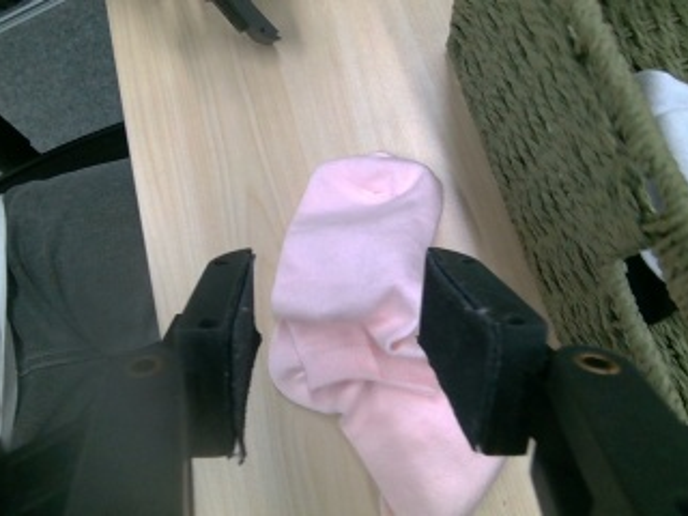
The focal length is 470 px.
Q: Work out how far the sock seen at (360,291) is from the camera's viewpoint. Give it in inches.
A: 9.7 in
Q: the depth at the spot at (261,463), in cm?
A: 23.8 cm
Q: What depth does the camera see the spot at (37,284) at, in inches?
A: 13.7 in
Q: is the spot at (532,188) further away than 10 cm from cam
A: Yes
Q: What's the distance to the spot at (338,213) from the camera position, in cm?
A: 25.6 cm
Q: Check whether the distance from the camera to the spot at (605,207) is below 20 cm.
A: Yes
